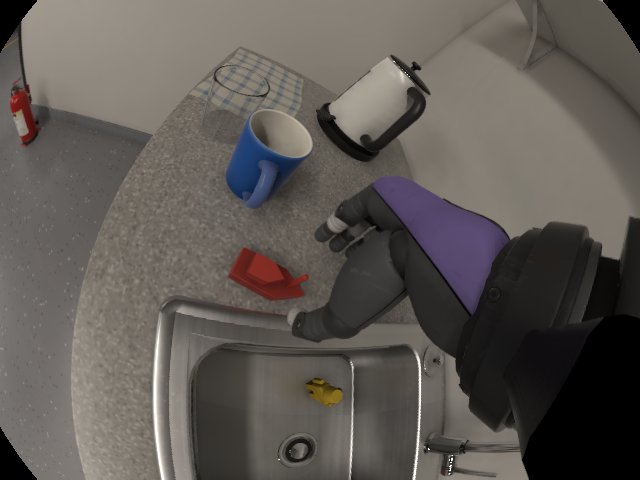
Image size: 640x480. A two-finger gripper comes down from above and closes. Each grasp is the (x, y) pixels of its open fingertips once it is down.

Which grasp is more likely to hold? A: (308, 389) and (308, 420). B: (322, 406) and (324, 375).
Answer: B

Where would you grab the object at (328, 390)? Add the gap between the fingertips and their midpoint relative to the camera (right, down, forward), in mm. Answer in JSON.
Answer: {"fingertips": [[318, 406], [328, 375]], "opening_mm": 64, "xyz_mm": [7, 274, 341]}

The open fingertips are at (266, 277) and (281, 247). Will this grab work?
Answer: No

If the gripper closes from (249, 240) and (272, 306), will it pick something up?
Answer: Yes

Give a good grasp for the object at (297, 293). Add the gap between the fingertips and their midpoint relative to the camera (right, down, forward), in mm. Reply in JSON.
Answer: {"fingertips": [[238, 290], [304, 271]], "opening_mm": 79, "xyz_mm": [-47, 41, 222]}

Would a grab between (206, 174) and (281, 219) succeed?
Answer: No

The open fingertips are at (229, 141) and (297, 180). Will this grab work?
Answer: Yes

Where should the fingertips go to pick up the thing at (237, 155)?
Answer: [[236, 130], [293, 180]]

